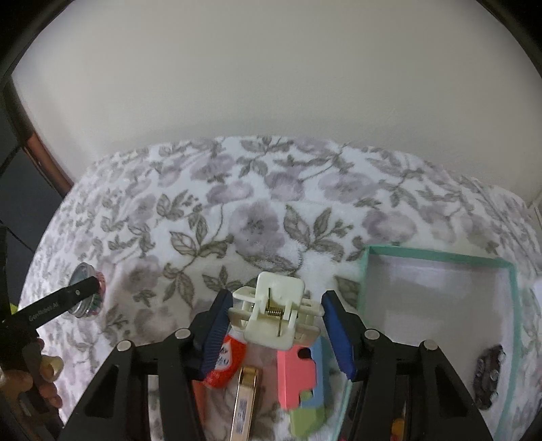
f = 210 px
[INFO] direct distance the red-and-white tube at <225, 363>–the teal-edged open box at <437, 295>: 8.6 in
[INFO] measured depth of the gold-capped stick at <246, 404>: 5.1 in
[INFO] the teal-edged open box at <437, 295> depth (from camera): 6.5 in
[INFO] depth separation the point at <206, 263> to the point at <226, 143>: 4.7 in
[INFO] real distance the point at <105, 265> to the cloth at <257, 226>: 9.9 in
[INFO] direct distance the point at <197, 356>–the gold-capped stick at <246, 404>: 4.4 in
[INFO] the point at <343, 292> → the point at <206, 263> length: 5.9 in
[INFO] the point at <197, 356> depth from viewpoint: 2.6 in
